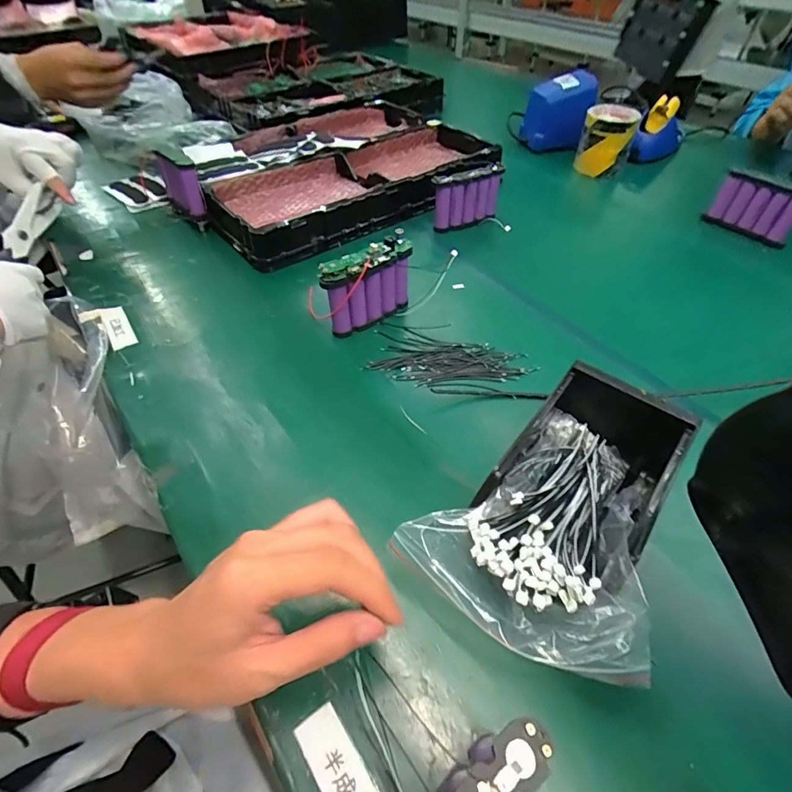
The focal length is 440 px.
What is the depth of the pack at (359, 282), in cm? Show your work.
Edges: (321, 288), (411, 245)
Physical span ~ 11.3 cm
Apparent span = sqrt((411 - 321)**2 + (288 - 245)**2) = 100 px
Depth = focal length * physical span / apparent span = 440 * 11.3 / 100 = 49.7 cm
